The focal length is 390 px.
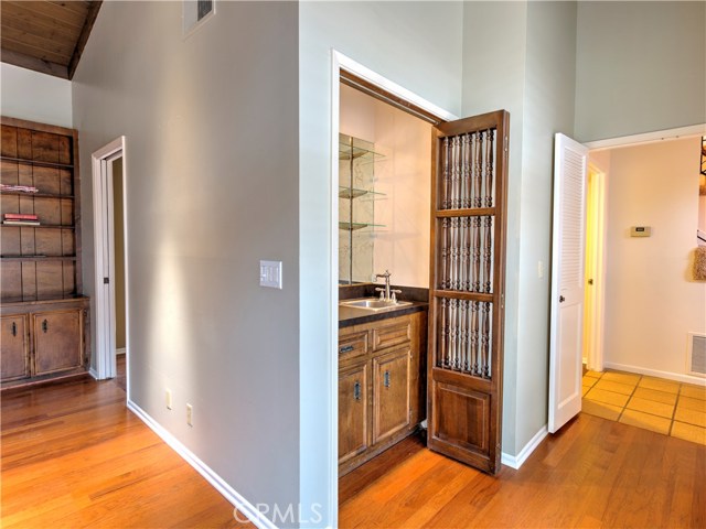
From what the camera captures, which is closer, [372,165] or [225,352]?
[225,352]

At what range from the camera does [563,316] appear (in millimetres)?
2807

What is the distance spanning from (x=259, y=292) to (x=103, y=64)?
2.97m

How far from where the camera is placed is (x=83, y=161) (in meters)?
3.85

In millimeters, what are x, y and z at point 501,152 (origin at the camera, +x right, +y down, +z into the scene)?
(840, -634, 2188)

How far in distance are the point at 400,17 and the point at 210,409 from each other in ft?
7.71

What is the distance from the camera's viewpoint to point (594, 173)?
4.11 metres

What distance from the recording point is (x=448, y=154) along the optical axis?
8.18ft

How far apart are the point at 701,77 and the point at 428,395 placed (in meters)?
2.77

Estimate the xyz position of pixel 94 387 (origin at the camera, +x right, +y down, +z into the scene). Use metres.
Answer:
(-2.42, 1.15, 3.61)

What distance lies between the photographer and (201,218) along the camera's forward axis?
85.0 inches

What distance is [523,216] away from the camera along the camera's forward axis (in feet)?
7.68

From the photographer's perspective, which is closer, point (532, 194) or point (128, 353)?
point (532, 194)

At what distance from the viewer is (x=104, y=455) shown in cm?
244

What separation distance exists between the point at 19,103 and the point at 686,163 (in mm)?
6571

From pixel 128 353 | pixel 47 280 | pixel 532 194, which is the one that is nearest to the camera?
pixel 532 194

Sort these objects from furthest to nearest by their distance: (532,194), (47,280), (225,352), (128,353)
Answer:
(47,280) > (128,353) > (532,194) > (225,352)

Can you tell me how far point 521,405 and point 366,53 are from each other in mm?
2188

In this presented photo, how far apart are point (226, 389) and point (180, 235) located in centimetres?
98

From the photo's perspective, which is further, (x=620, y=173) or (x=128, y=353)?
(x=620, y=173)

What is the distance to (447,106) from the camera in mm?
2418

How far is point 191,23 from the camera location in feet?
7.27

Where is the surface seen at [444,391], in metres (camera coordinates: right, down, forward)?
(0.59, 0.82, 2.50)
